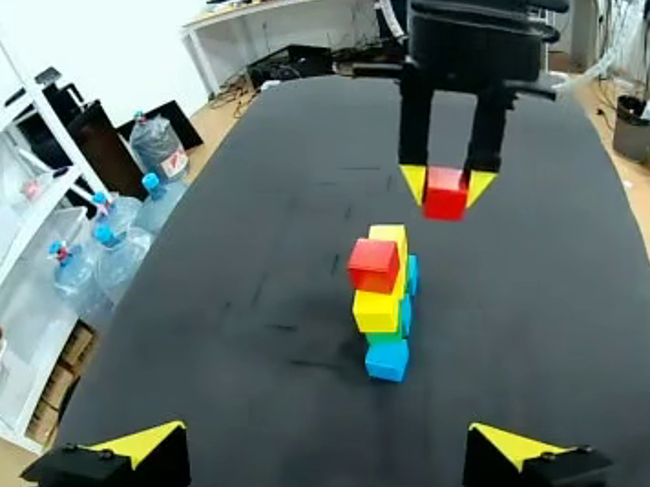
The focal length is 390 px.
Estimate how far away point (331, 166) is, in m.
0.558
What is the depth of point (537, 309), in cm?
34.3
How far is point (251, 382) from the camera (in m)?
0.373
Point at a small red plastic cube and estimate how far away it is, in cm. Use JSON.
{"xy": [373, 263], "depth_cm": 27.3}
